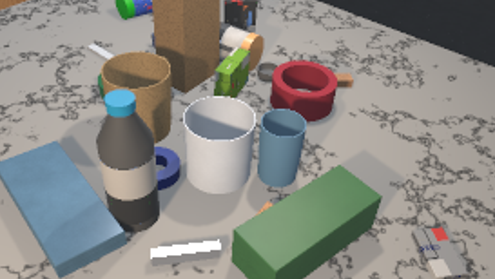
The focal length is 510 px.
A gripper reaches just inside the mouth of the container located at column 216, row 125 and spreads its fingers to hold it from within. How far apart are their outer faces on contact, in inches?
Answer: about 3.5 inches
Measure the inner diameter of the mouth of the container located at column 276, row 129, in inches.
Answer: about 2.2 inches
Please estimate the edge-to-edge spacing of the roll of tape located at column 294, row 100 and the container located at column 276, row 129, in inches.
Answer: about 3.8 inches
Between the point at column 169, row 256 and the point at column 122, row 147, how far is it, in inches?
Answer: about 5.4 inches
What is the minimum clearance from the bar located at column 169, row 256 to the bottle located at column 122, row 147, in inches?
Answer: about 1.6 inches
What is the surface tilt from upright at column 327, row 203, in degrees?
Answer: about 90°
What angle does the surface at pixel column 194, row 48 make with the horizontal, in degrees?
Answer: about 90°
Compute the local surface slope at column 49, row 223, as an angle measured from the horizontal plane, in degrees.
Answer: about 0°
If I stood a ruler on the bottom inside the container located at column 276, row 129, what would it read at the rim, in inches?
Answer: about 3.3 inches
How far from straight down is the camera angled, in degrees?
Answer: about 49°
